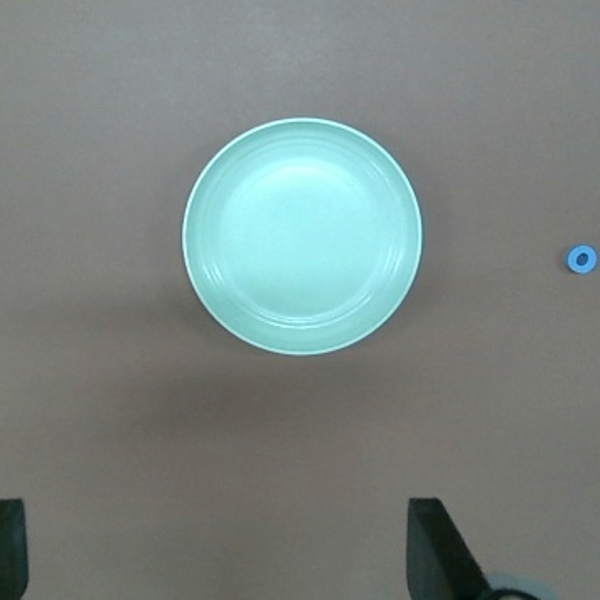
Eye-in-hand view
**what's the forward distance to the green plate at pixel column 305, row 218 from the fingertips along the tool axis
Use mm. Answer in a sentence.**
The approach depth from the fingertips to the green plate at pixel column 305, row 218 is about 397 millimeters.

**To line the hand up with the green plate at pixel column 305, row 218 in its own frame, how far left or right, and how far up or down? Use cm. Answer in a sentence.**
To line the gripper up with the green plate at pixel column 305, row 218 in its own frame, it should move 4.9 centimeters to the right and 7.0 centimeters up.

